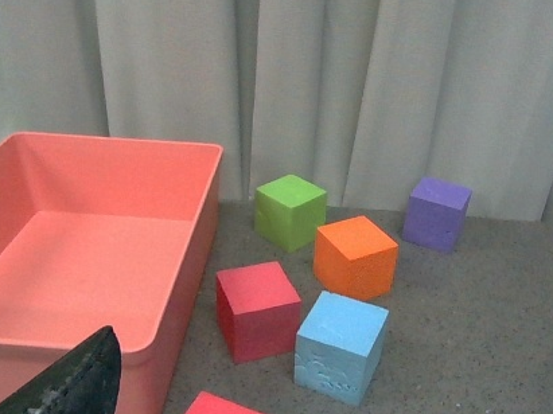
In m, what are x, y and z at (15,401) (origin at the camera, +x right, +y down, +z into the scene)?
(-0.037, 0.028, 0.076)

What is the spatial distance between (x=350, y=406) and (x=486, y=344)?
16.0cm

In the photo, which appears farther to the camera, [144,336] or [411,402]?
[144,336]

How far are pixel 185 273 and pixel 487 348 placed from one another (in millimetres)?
292

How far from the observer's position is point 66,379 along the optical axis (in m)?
0.080

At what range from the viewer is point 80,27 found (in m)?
0.659

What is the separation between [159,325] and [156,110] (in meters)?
0.387

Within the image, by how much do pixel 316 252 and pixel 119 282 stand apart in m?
0.210

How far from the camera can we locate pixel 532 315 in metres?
0.540

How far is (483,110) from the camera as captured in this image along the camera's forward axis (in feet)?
2.142

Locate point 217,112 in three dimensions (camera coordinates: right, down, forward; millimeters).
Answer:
(-73, -117, 681)

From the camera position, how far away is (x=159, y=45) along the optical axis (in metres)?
0.646

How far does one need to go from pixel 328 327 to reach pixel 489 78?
0.384m

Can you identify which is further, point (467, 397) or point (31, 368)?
point (467, 397)

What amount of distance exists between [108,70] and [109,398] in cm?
63.0

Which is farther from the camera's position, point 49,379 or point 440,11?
point 440,11

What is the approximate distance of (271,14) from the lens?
0.606m

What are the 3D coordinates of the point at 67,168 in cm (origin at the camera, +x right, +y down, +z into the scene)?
(-24.7, -4.5, 64.9)

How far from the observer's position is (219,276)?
1.579 feet

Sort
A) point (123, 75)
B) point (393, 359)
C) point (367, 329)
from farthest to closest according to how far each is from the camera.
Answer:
1. point (123, 75)
2. point (393, 359)
3. point (367, 329)

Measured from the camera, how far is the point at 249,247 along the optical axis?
631mm

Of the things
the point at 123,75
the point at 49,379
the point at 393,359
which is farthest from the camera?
the point at 123,75

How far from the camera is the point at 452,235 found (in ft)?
2.037
